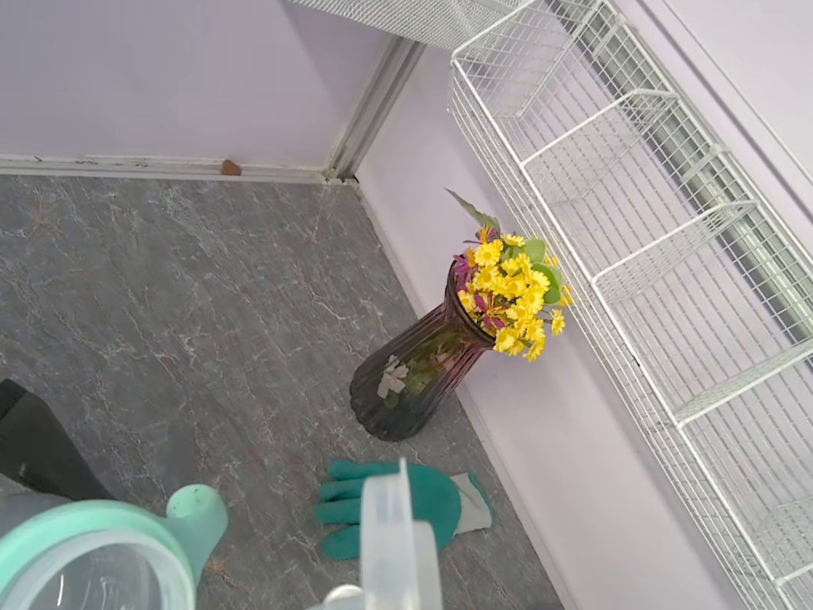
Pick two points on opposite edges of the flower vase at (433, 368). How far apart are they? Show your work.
Physical size ≈ 7.9 cm
Edge pixels: (398, 335), (455, 388)
Apparent size = √((455 − 398)² + (388 − 335)²) = 78 px
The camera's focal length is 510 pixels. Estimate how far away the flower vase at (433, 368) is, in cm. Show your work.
Distance from the camera = focal length × physical size ÷ apparent size = 510 × 7.9 ÷ 78 = 51.7 cm
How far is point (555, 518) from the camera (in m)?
0.63
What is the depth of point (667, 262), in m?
0.50
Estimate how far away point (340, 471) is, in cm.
54.2
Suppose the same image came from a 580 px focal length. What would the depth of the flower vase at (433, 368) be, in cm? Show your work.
Distance from the camera = focal length × physical size ÷ apparent size = 580 × 7.9 ÷ 78 = 58.7 cm
